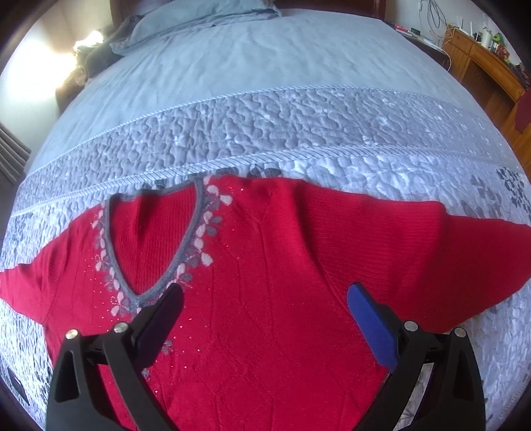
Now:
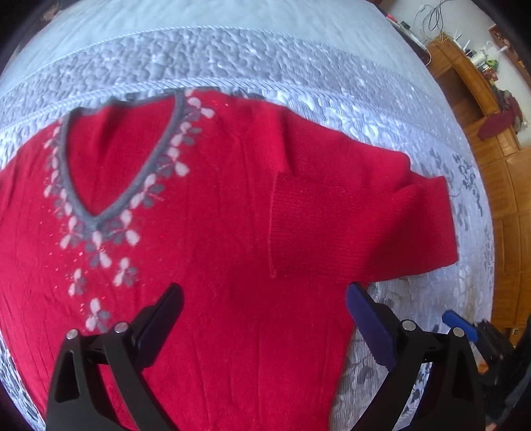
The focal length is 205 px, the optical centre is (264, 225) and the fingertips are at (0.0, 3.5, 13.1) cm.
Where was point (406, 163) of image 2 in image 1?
[440, 214]
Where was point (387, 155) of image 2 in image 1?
[418, 208]
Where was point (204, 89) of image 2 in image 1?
[222, 172]
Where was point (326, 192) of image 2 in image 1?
[347, 270]
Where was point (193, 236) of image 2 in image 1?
[217, 321]
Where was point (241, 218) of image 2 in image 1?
[260, 305]
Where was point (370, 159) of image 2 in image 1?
[398, 219]
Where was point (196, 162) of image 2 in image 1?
[218, 252]
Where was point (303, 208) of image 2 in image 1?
[320, 292]
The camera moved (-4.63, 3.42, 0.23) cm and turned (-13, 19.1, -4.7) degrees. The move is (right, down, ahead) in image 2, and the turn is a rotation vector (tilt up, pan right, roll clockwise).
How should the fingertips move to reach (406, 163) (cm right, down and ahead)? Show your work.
Match in image 1: (440, 214)
Lens distortion: too large to triangulate
Depth ≈ 19.3 cm
Right of the camera ≈ 16.9 cm
Down from the camera ≈ -7.4 cm
Offset = (right, down, depth) - fingertips = (16.9, -7.4, 19.3) - (0.0, 3.5, 13.1) = (16.9, -10.9, 6.2) cm
Between the fingers? no
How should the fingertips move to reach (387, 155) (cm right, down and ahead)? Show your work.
Match in image 1: (418, 208)
Lens distortion: large, but it has little effect on this depth
With the camera's turn undone = (418, 208) rotated by (13, -19.1, 4.7) degrees = (336, 175)
Disparity in x = 336 - 387 = -51 px
Pixels from centre = 336 - 264 = 72 px
Depth = (focal length · move right - pixels from centre · move ahead) / disparity = (205 · (-4.63) - 72 · 0.23) / (-51) = (-949.15 - 16.56) / (-51) = -965.71 / (-51) = 18.9 cm
Right of the camera ≈ 13.8 cm
Down from the camera ≈ -7.9 cm
Offset = (right, down, depth) - fingertips = (13.8, -7.9, 18.9) - (0.0, 3.5, 13.1) = (13.8, -11.4, 5.8) cm
Between the fingers? no
